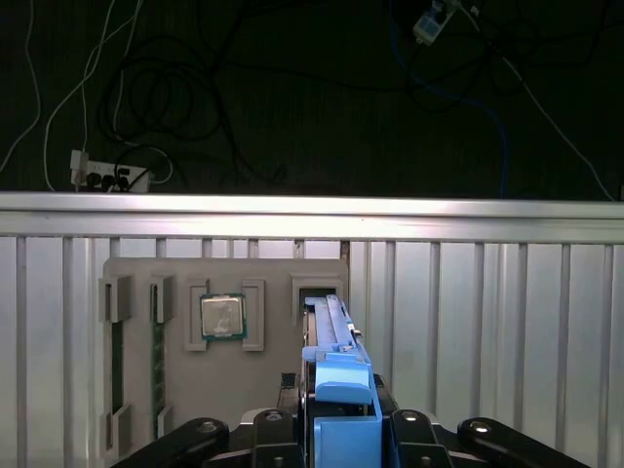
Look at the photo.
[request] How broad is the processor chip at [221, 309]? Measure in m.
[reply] The width of the processor chip at [221, 309] is 0.034 metres.
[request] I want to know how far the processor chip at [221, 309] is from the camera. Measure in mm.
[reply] Looking through the camera, the processor chip at [221, 309] is about 315 millimetres away.
